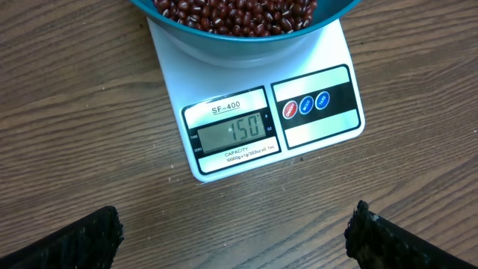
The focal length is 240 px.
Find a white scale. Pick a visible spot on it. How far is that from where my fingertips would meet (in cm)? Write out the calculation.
Where the fingertips would meet: pixel (237, 221), depth ≈ 9.5 cm
White scale: pixel (266, 109), depth ≈ 19.6 cm
Ahead = object depth − fingertip depth = 19.6 − 9.5 = 10.1 cm
Right of the fingertips ≈ 2.2 cm
Down from the fingertips ≈ -5.4 cm
Straight-line distance = √(ahead² + right² + down²) = √(10.1² + 2.2² + (-5.4)²) = 11.7 cm
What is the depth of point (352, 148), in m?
0.22
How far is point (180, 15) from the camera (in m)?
0.16
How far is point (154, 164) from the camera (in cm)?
20.5
